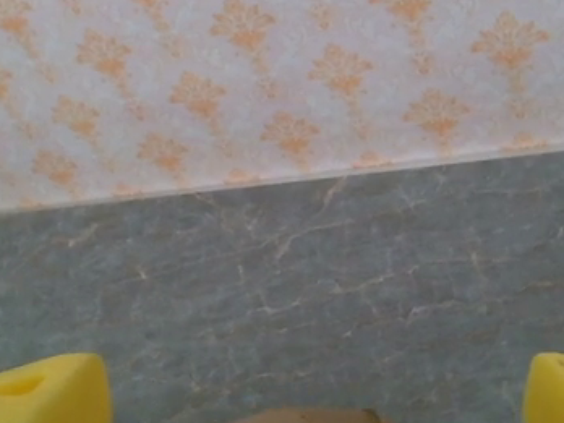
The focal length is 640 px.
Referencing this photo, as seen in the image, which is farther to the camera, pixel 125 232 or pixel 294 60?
pixel 125 232

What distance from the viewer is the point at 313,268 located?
1.762 feet

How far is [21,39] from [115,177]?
0.181m

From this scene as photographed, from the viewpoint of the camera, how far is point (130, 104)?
0.627 meters

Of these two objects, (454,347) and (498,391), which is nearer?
(498,391)

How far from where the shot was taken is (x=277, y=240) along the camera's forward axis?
57.3 centimetres

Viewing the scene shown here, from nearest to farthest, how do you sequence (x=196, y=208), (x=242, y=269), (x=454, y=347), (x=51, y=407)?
(x=51, y=407)
(x=454, y=347)
(x=242, y=269)
(x=196, y=208)

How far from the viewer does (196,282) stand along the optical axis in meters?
0.574

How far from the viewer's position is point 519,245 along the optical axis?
0.479 m

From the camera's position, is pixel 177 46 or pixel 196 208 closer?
pixel 177 46

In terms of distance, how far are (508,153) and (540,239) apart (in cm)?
10.5

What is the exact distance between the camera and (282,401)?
464 millimetres

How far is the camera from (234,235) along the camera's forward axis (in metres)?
0.598

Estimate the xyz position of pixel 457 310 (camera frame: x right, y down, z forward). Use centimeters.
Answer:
(12.7, 7.1, 46.1)

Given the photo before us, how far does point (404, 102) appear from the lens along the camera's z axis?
0.556 metres

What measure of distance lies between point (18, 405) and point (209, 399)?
425 mm

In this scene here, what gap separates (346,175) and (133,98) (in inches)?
8.67

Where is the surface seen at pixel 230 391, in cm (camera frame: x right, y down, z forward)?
(-3.7, 13.1, 48.5)

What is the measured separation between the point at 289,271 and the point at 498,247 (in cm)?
17.2

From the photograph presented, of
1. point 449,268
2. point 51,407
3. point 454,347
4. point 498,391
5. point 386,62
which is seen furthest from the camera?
point 386,62

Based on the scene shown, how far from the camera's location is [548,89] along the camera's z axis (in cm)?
51.5

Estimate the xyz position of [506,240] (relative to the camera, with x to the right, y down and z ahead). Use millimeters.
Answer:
(173, 22, 485)

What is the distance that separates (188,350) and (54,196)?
0.329 metres
